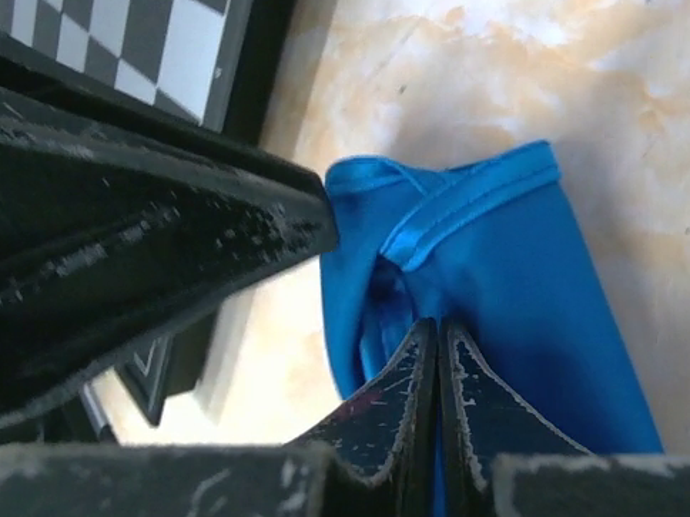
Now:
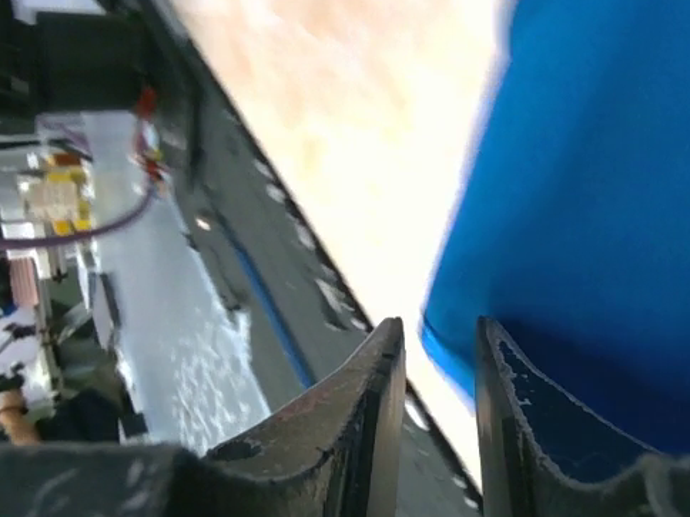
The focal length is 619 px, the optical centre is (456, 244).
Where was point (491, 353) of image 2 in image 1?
on the gripper
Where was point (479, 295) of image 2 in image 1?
moved
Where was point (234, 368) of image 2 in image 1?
out of view
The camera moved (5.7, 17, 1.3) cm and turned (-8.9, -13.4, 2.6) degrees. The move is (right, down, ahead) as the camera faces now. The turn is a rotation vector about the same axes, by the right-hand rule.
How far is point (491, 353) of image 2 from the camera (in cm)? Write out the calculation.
In image 1: it moves with the camera, so can't triangulate
Estimated depth ≈ 11.9 cm
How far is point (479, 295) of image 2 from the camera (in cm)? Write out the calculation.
In image 1: it moved, so can't triangulate
Estimated depth ≈ 14.6 cm
